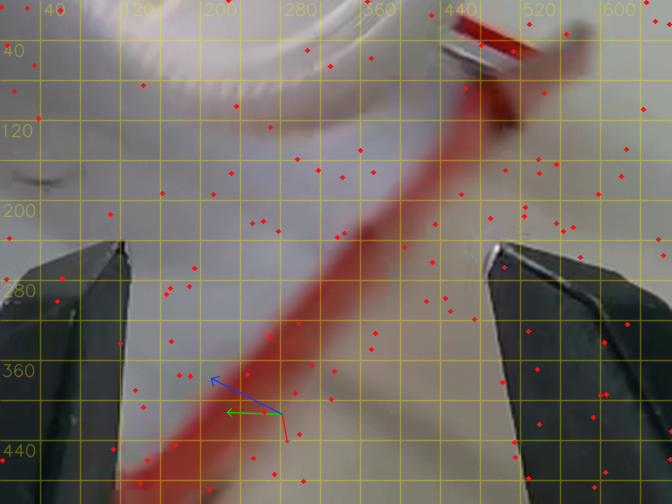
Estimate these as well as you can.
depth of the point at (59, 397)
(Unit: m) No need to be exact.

0.07

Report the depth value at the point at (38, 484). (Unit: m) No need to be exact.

0.06

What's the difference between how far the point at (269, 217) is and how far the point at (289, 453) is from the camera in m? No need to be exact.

0.05

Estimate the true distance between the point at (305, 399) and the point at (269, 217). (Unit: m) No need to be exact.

0.06

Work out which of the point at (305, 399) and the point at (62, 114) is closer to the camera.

point at (305, 399)

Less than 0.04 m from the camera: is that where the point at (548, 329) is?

No.

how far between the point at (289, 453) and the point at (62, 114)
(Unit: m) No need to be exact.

0.13

